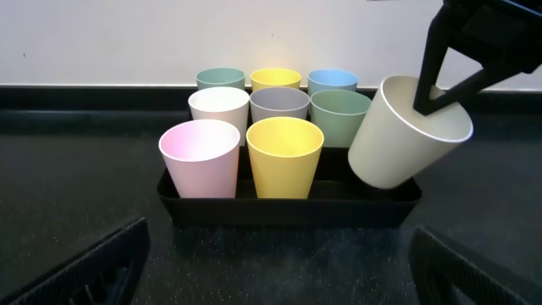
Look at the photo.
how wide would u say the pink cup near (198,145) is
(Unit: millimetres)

My estimate is 68 millimetres.

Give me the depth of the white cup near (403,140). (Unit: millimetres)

Estimated at 212 millimetres.

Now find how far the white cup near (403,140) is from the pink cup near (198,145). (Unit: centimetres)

Just about 19.6 centimetres.

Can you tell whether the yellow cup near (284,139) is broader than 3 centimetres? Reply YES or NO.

YES

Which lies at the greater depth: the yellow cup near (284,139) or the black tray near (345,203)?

That's the yellow cup.

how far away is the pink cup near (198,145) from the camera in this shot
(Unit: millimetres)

Estimated at 293 millimetres.

